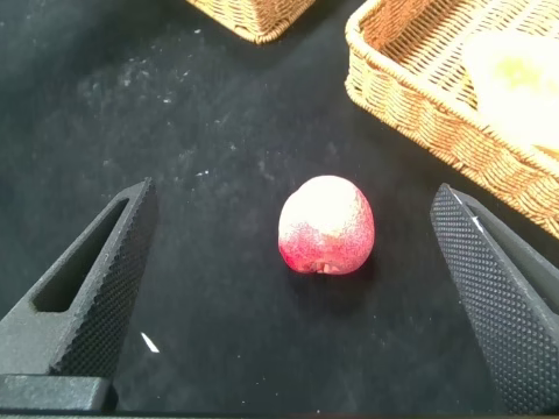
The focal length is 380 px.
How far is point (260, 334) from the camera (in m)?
0.292
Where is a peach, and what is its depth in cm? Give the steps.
Location: (327, 226)
Opposite edges: (327, 175), (327, 274)
Size in the image = 274 - 175 = 99 px
Real size ≈ 6.9 cm
Depth = focal length · real size / size in the image = 380 · 6.9 / 99 = 26.5 cm
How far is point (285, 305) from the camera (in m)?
0.295
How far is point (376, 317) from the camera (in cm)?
28.1
